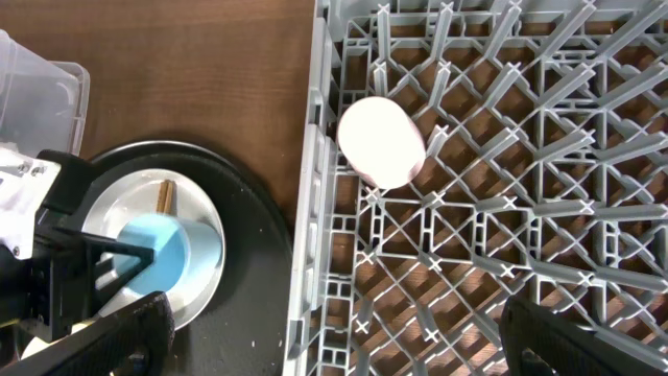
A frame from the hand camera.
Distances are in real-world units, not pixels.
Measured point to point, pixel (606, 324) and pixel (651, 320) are 3.3 cm apart.
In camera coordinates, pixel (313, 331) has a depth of 33.2 cm.
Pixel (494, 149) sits 32.7 cm from the camera.
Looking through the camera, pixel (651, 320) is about 29.1 cm away.
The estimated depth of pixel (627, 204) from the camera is 31.2 cm.
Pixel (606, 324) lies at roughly 29.9 cm from the camera.
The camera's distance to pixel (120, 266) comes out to 29.1 cm.
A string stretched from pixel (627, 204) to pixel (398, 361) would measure 26.3 cm.
